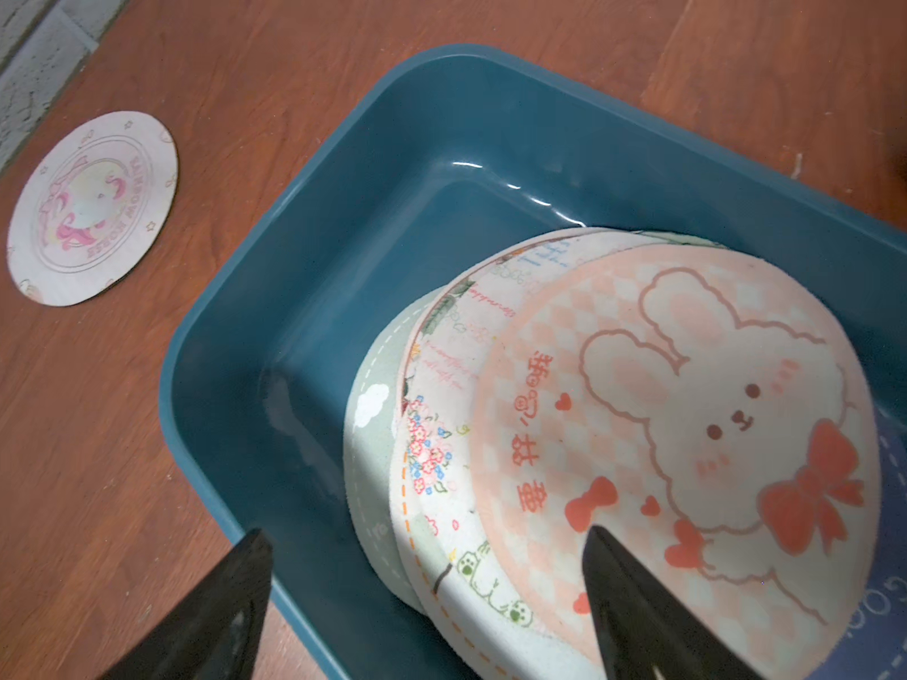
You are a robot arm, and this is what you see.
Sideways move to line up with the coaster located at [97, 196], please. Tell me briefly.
28.4cm left to line up with the coaster located at [97, 196].
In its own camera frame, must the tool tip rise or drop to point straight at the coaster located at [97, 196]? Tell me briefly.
Move up in the image.
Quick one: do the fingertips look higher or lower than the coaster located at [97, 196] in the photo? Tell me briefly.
In the photo, the fingertips appear lower than the coaster located at [97, 196].
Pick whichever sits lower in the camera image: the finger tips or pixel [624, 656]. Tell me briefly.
In the camera image, pixel [624, 656] appears lower than the finger tips.
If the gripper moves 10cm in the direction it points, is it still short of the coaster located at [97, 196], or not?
Yes.
